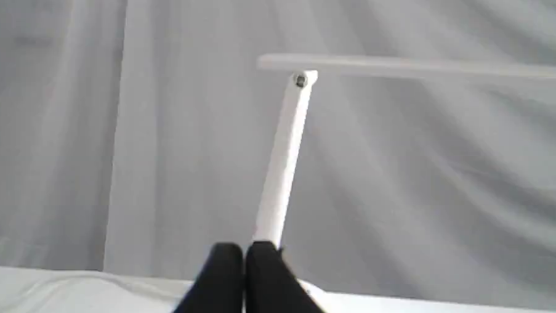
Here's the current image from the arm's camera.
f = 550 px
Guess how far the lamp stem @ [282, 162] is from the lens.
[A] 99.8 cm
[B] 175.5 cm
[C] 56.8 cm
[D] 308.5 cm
[C]
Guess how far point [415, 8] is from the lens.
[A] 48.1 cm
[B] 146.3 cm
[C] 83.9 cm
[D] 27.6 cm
[B]
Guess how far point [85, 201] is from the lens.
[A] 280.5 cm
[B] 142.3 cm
[B]
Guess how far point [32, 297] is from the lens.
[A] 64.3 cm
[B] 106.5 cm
[A]
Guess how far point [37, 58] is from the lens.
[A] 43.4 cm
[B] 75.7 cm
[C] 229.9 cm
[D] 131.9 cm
[D]
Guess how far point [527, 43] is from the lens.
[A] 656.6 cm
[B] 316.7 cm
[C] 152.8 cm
[C]
